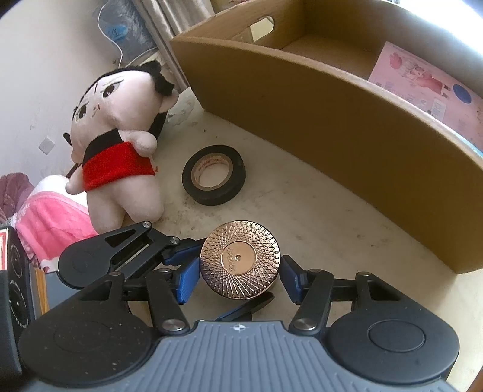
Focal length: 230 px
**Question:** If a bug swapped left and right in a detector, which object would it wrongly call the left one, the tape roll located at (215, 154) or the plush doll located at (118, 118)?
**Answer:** the tape roll

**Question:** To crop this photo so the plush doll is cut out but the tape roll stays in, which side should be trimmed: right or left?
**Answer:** left

